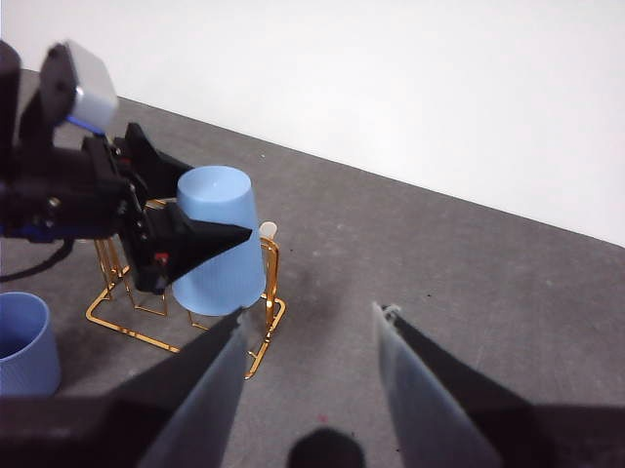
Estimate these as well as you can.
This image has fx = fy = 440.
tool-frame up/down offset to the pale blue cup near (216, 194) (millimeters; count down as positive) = 24
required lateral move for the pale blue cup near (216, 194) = left
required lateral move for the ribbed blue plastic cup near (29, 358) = left
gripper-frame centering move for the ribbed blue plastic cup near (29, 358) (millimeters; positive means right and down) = (-272, 188)
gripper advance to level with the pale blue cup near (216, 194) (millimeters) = 215
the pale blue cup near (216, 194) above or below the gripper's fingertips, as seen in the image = above
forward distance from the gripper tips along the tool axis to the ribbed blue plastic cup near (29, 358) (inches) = 9.0
